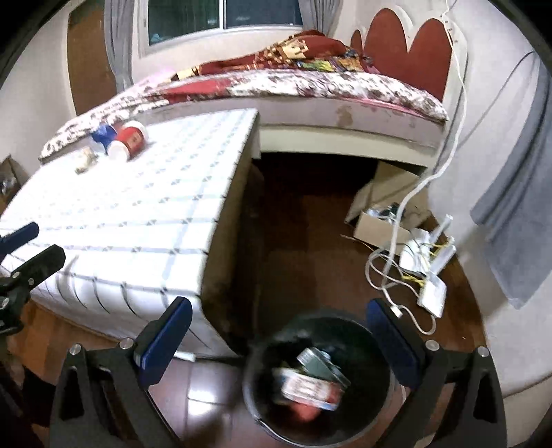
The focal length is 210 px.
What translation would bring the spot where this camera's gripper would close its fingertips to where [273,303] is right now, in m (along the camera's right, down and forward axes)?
(-0.013, 0.154, 0.464)

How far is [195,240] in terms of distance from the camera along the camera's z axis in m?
0.178

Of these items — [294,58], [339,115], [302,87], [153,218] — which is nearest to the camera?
[153,218]

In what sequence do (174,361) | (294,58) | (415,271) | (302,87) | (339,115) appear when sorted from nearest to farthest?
(174,361) → (302,87) → (339,115) → (415,271) → (294,58)

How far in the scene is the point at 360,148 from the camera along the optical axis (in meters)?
0.658

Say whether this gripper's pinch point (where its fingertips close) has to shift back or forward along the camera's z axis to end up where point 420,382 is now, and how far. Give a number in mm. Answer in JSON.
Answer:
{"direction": "back", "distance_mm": 81}

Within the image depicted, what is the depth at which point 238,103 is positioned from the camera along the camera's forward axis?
53.2cm

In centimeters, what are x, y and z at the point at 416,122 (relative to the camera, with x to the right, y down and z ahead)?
(48.9, -40.7, 54.6)

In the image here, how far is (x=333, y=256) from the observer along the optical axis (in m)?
0.713

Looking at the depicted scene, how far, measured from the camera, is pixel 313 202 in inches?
35.33

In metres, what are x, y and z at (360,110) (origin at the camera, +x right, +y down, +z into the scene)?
(0.261, -0.401, 0.547)

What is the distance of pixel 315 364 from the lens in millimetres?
397

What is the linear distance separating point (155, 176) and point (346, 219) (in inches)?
26.92

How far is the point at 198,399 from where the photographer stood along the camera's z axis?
39.6cm

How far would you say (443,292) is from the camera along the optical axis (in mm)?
559

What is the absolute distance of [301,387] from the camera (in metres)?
0.331

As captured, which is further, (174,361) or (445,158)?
(445,158)

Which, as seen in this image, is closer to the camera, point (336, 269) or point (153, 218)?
point (153, 218)

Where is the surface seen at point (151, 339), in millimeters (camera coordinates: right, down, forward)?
(-51, 41, 67)

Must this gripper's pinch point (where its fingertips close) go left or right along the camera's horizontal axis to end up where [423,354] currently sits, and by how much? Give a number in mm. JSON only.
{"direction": "right", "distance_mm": 55}

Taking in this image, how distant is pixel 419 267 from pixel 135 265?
31.15 inches

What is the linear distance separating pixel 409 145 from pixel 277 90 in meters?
0.519

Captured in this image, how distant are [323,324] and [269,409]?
0.190 meters

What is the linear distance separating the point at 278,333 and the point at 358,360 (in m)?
0.216

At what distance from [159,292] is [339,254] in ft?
2.132

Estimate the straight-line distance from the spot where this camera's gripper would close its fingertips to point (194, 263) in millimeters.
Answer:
77

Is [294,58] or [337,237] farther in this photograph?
[294,58]
